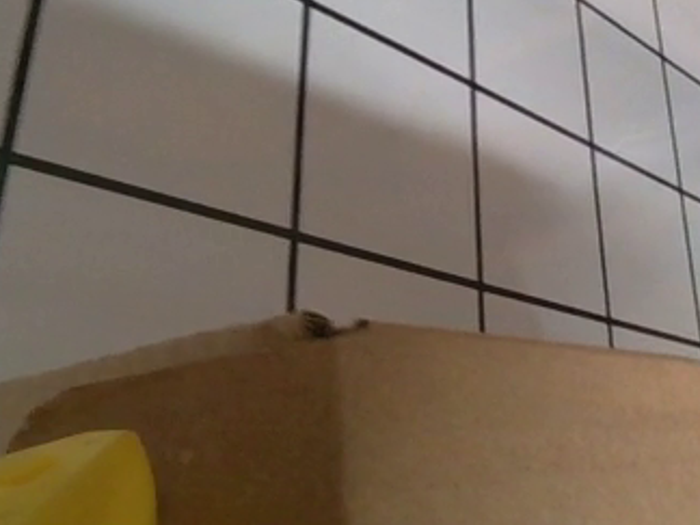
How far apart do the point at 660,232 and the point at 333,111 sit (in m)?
0.250

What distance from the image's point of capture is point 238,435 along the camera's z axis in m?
0.101

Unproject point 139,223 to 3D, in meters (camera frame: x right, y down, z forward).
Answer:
(-0.064, -0.013, 0.275)

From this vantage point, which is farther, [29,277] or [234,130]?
[234,130]

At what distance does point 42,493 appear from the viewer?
0.083 metres

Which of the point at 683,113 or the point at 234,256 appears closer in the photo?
the point at 234,256

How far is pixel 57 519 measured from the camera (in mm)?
82

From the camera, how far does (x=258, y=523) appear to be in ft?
0.320

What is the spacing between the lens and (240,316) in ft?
0.956

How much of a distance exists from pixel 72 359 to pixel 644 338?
31.0 cm

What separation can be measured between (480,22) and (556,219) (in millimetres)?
107

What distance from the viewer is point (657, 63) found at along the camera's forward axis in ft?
1.793

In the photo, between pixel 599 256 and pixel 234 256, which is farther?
pixel 599 256

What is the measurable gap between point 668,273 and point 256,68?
292mm

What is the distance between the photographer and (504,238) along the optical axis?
39.2 cm

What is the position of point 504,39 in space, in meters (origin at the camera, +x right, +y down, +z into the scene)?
(0.080, -0.115, 0.430)

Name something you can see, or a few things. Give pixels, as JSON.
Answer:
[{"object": "cardboard", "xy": [439, 441]}]

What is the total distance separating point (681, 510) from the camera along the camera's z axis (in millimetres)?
142
